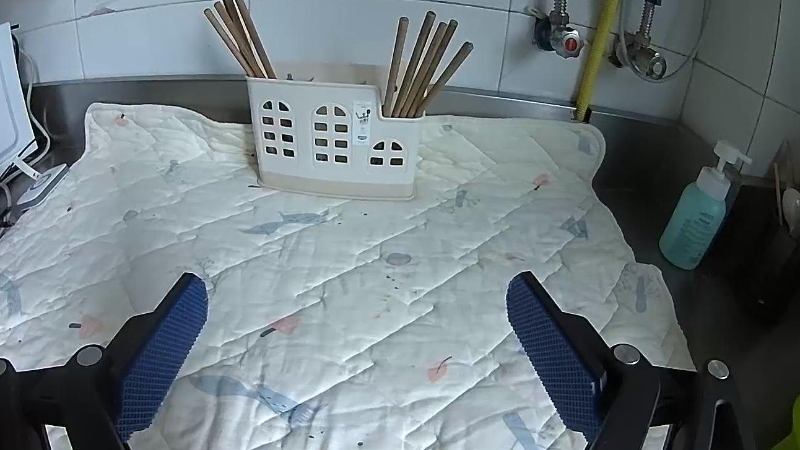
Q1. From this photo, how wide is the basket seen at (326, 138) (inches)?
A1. about 7.3 inches

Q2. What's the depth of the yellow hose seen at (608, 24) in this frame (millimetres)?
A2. about 377 millimetres

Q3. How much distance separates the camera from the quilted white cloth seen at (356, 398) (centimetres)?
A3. about 22.9 centimetres

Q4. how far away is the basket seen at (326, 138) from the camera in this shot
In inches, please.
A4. about 16.2 inches

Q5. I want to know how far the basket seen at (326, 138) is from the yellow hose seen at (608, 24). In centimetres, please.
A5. about 38.3 centimetres

